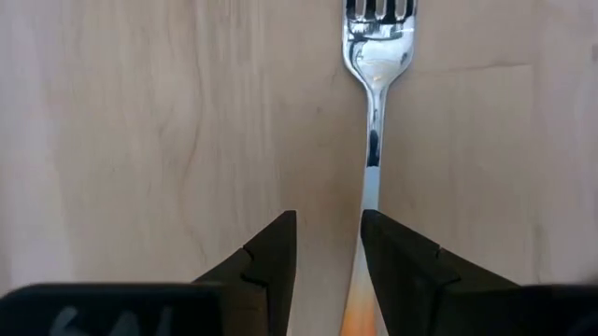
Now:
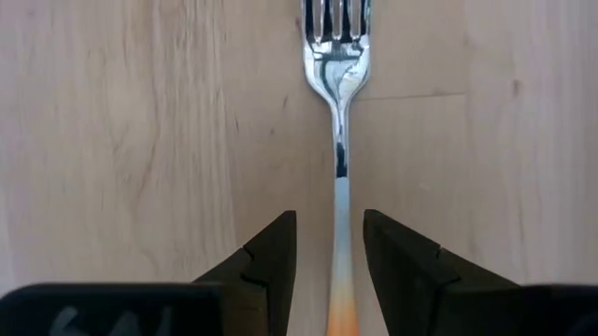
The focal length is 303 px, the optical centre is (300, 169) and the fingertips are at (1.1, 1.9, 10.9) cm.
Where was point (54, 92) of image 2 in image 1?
[99, 74]
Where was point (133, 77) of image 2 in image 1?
[176, 57]
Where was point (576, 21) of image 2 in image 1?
out of view
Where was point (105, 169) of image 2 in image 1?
[151, 153]
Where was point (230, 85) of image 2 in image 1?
[273, 65]
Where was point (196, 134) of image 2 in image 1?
[241, 116]
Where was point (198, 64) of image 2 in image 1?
[242, 44]
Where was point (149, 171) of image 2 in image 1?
[194, 154]
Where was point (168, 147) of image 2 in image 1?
[213, 129]
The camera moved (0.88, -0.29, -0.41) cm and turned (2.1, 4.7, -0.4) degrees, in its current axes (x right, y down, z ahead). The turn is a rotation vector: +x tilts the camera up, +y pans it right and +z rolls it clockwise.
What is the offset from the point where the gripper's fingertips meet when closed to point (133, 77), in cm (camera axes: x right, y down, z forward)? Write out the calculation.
Match in image 1: (176, 57)
Lens distortion: small
Corrected for the turn = (176, 57) rotated by (-2.1, -4.7, 0.4) degrees = (149, 65)
Disparity in x = 149 - 133 = 16 px
Pixels from centre = 149 - 300 = -151 px
Depth = (focal length * move right - pixels from centre * move ahead) / disparity = (303 * 0.88 - (-151) * (-0.41)) / 16 = (266.64 - 61.91) / 16 = 204.73 / 16 = 12.8 cm
Right of the camera = (x - centre x) * depth / focal length = (133 - 300) * 12.8 / 303 = -7.1 cm
Down from the camera = (y - centre y) * depth / focal length = (77 - 169) * 12.8 / 303 = -3.9 cm
From the fingertips = (right, down, depth) - fingertips = (-7.1, -3.9, 12.8) - (1.1, 1.9, 10.9) = (-8.2, -5.8, 1.9) cm
Between the fingers? no
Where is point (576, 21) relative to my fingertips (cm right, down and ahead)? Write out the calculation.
Match in image 1: out of view, so can't triangulate
Estimated depth: about 11.6 cm
Right of the camera = (x - centre x) * depth / focal length = (576 - 300) * 11.6 / 303 = 10.6 cm
Down from the camera = (y - centre y) * depth / focal length = (21 - 169) * 11.6 / 303 = -5.7 cm
From the fingertips = (right, down, depth) - fingertips = (10.6, -5.7, 11.6) - (1.1, 1.9, 10.9) = (9.5, -7.6, 0.7) cm
Between the fingers? no
